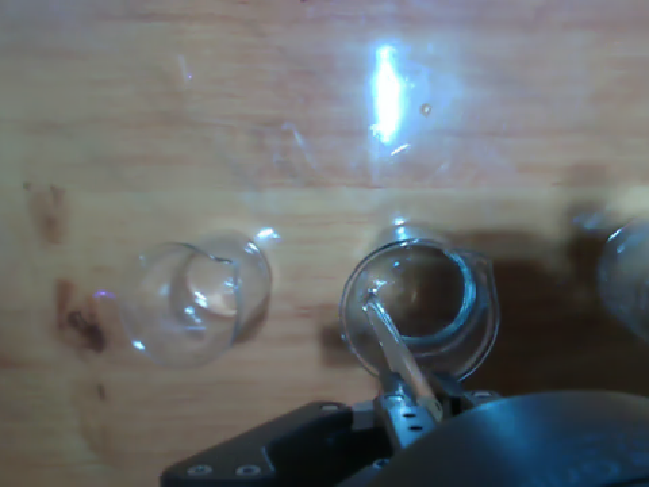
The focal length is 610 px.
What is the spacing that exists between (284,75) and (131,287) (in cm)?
18.7

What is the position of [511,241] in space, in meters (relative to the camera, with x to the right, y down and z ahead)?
(0.123, -0.001, 0.405)

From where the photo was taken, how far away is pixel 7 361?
46.3 centimetres

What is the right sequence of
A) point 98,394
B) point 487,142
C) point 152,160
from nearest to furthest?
point 487,142 < point 152,160 < point 98,394

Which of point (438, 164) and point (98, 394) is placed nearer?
point (438, 164)

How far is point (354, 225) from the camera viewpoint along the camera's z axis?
1.365 ft

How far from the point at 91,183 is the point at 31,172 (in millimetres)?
46

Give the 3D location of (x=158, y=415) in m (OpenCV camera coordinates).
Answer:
(-0.123, 0.128, 0.453)

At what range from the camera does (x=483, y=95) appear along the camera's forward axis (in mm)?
395

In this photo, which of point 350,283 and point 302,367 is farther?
point 302,367

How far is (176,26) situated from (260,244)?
0.516 ft

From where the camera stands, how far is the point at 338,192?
16.32 inches

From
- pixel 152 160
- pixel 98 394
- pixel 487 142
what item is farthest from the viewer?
pixel 98 394

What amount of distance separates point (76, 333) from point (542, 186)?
1.135 feet

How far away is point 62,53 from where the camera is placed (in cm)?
42.5

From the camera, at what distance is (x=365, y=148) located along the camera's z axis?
16.07 inches

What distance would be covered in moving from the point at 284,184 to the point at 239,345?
12.0 cm

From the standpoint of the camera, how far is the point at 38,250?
447 mm

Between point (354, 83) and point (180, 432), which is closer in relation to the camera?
point (354, 83)

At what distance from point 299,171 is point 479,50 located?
0.14m

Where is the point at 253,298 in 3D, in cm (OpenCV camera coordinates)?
(-5.0, 3.9, 43.2)

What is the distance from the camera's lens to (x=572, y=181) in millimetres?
396

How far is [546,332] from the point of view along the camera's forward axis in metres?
0.41
